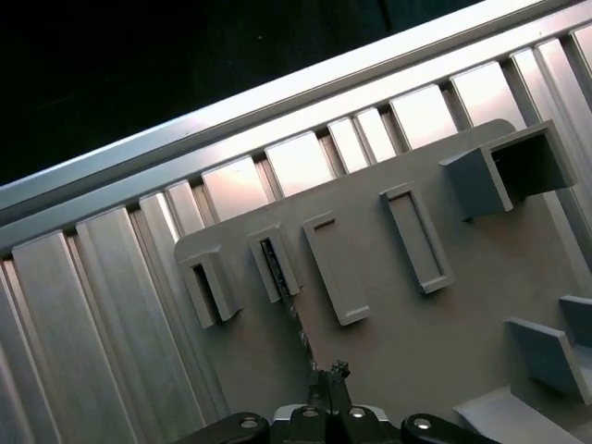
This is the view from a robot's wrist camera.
Please tell me the depth of the point at (402, 344) as seen from the camera. Answer: 20.2 cm
What is the depth value of the point at (129, 216)? Answer: 21.1 cm
Camera-to-point at (142, 97) range? Answer: 100.4 cm
Please report the distance between the lens and the point at (571, 327). Answer: 20.1 cm
Tell me if the point at (111, 367) is nearer to the camera than 8 cm. True or false? Answer: False
i need the depth for the point at (477, 72) Answer: 21.6 cm
Depth to the point at (450, 163), please. Answer: 19.9 cm
